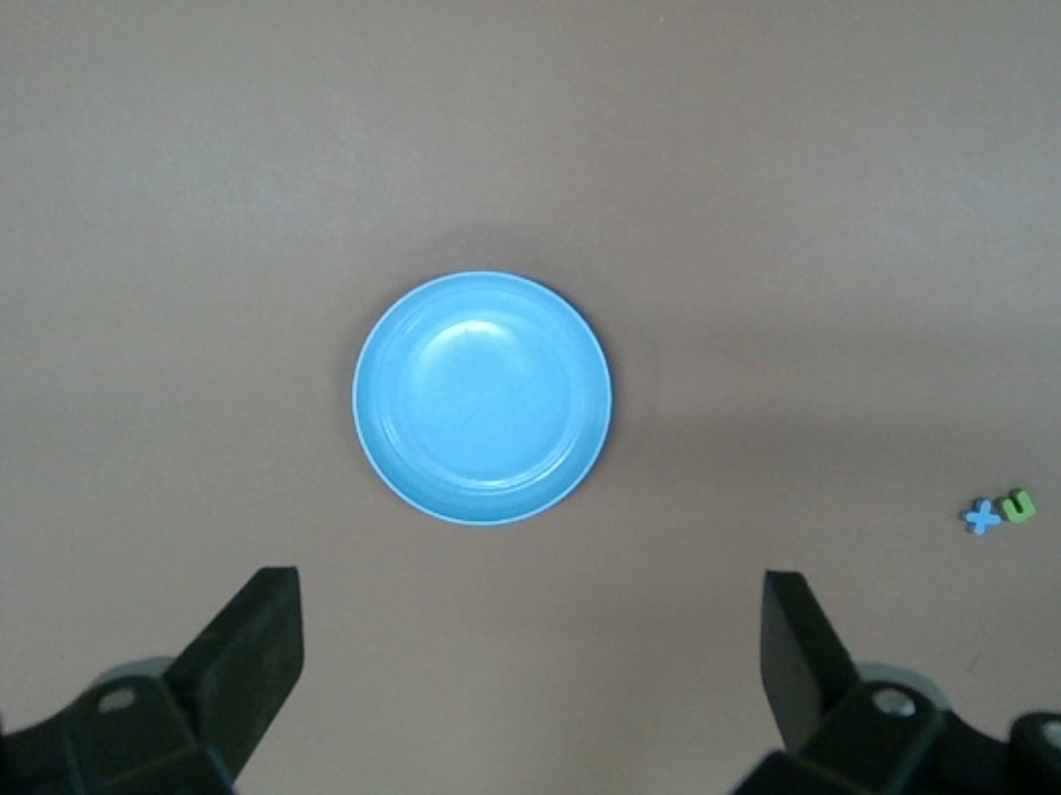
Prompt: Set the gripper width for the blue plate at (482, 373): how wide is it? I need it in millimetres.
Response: Maybe 200 mm.

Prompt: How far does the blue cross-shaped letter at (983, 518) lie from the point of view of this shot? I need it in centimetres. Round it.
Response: Roughly 65 cm from the viewpoint.

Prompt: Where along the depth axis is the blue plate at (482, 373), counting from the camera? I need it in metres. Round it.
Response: 0.62 m, roughly.

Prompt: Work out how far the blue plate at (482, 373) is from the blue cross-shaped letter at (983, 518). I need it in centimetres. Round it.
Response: I'd say 44 cm.

